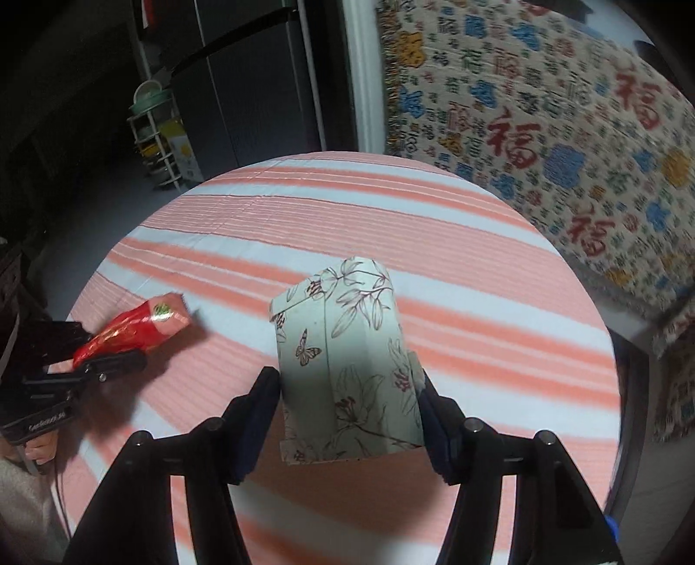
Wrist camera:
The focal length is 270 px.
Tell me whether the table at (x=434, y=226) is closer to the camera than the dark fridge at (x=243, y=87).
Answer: Yes
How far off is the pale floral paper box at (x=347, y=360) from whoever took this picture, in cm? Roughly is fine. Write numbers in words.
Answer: Eleven centimetres
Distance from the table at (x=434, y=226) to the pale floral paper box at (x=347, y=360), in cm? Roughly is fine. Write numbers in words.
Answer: Nineteen centimetres
